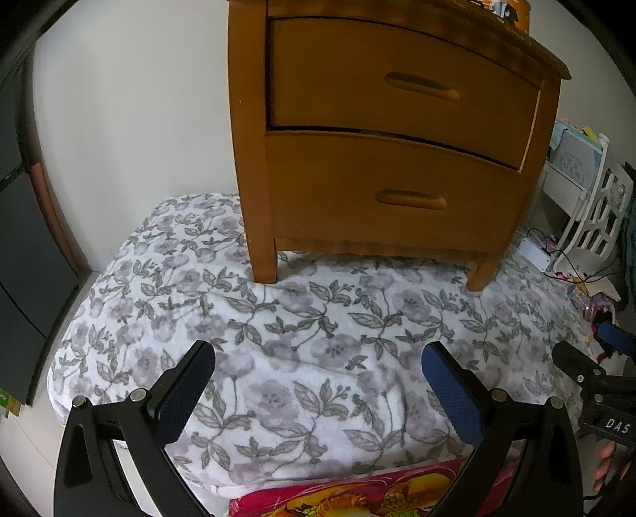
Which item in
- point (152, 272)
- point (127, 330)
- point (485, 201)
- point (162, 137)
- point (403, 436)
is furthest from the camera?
point (162, 137)

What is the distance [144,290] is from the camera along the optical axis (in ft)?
1.335

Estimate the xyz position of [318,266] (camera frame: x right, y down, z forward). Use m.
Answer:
(0.002, -0.013, 0.475)

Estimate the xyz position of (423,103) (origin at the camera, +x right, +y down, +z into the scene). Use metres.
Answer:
(0.131, -0.209, 0.227)

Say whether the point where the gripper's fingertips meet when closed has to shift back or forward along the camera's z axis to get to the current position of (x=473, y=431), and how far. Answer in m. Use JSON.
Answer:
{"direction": "back", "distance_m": 0.072}

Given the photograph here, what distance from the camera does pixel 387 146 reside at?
0.250 metres

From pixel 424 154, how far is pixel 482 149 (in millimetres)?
108

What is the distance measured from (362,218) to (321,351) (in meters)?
0.199

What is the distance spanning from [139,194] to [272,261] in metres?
0.746

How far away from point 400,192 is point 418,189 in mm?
25

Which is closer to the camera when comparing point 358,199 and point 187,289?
point 358,199

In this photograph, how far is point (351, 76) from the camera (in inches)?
8.39

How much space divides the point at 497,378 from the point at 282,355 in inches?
14.17

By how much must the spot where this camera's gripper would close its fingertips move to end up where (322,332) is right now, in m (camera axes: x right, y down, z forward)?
(0.008, 0.057, 0.240)

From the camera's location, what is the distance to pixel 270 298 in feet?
1.350

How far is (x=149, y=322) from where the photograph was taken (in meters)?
0.358

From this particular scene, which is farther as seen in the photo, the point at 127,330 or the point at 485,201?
the point at 127,330

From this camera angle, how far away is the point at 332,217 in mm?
323

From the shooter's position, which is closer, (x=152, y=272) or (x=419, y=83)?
(x=419, y=83)

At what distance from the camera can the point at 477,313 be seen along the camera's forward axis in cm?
39.7

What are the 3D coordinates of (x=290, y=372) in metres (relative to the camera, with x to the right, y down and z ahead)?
(-0.037, 0.138, 0.318)

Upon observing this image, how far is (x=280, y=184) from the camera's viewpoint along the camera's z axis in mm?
298

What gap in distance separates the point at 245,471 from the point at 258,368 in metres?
0.151

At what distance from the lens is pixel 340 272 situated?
0.464 meters

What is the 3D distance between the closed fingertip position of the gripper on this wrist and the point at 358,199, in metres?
0.220

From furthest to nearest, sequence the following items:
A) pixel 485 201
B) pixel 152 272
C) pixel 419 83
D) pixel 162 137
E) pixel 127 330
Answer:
pixel 162 137
pixel 152 272
pixel 127 330
pixel 485 201
pixel 419 83

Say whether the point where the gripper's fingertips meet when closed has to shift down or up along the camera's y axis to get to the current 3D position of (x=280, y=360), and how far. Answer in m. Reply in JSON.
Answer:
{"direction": "down", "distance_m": 0.089}
